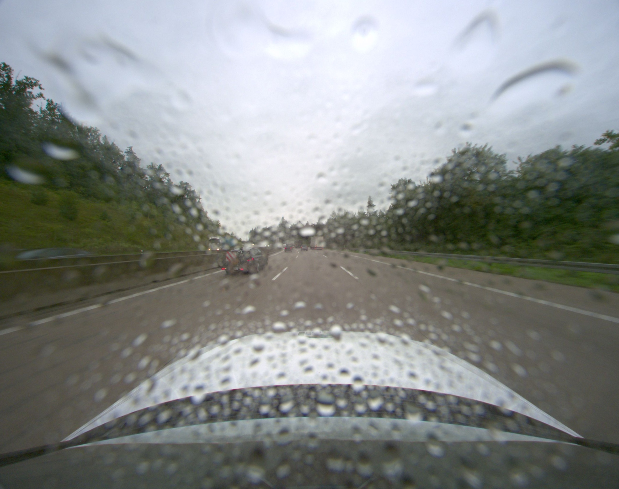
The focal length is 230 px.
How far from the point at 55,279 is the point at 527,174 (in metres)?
25.9

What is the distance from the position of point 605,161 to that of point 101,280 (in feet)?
80.8

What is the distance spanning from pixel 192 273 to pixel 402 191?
31183 mm

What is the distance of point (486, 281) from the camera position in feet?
28.8

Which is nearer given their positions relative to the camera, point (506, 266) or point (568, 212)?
point (506, 266)

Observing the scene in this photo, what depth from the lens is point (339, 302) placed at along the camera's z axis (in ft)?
19.4

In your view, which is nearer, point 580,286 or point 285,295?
point 285,295

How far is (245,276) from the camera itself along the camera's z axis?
35.0ft

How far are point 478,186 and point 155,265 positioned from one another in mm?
24825

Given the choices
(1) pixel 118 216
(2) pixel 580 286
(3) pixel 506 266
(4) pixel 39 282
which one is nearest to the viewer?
(4) pixel 39 282

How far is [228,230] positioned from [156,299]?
4372 mm

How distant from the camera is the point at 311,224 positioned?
6782 cm

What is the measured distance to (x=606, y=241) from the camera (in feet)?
37.0

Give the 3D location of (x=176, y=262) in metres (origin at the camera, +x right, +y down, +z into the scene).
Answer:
(-5.71, 0.81, 9.64)

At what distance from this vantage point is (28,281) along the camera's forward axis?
5.69 metres

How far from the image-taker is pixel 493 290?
7137 mm

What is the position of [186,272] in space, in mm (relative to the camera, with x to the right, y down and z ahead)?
(-5410, 1210, 9810)

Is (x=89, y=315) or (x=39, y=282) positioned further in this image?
(x=39, y=282)

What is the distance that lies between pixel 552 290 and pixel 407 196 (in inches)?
1048

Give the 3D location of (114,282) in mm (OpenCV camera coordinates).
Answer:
(-6937, 1345, 8063)

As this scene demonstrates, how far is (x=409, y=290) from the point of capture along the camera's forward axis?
7.32 meters

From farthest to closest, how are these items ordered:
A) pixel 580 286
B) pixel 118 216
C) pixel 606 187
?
1. pixel 118 216
2. pixel 606 187
3. pixel 580 286

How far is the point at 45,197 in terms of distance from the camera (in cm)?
3395
